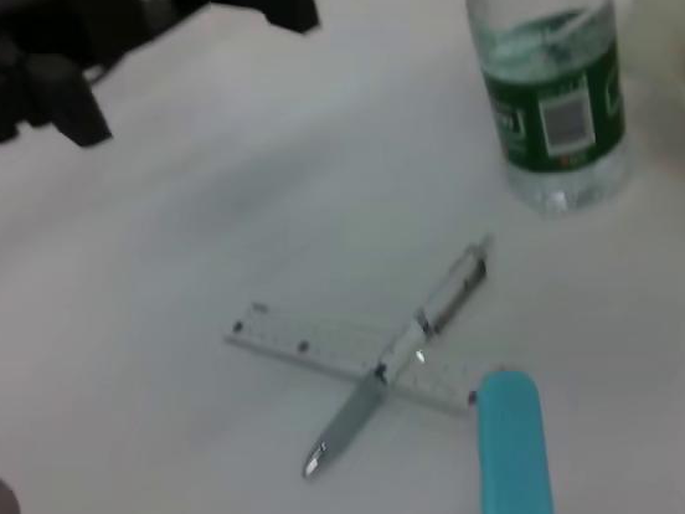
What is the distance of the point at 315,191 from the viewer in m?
0.457

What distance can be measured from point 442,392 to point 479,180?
5.29 inches

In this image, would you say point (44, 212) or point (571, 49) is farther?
point (44, 212)

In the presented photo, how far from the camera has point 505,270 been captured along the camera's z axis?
1.204 ft

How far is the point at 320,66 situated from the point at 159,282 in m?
0.204

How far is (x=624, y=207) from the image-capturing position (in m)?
0.367

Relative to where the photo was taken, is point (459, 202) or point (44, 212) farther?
point (44, 212)

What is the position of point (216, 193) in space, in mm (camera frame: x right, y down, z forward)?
(-82, -42, 492)

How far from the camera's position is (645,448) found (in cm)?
28.7

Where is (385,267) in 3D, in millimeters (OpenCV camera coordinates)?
(23, 6, 396)

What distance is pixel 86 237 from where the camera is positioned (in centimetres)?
50.9

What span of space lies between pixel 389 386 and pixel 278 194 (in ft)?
0.563

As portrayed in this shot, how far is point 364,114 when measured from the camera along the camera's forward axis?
0.492m

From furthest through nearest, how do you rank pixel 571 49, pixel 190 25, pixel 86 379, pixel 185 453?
pixel 190 25, pixel 86 379, pixel 185 453, pixel 571 49

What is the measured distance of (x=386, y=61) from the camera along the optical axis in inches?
20.54

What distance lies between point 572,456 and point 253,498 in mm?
137

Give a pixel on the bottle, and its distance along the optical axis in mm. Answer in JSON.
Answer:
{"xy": [547, 98], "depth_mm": 326}

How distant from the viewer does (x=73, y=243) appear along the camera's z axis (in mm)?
508
